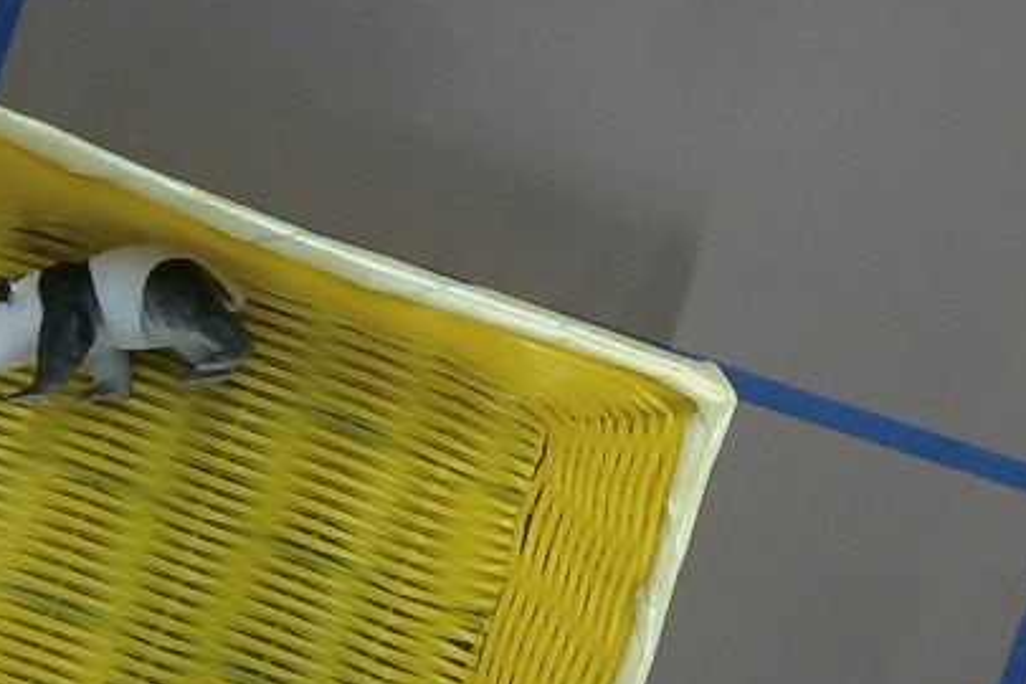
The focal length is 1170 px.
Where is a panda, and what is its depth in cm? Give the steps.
Pixel: (138, 297)
Endpoints: (88, 262), (111, 397)
Span in pixels = sqrt((111 - 88)^2 + (397 - 262)^2) = 137 px
True span: about 4.4 cm
Depth = focal length * true span / span in pixels = 1170 * 4.4 / 137 = 37.6 cm
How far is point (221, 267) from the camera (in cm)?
37.3
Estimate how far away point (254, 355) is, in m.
0.389
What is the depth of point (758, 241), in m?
0.406
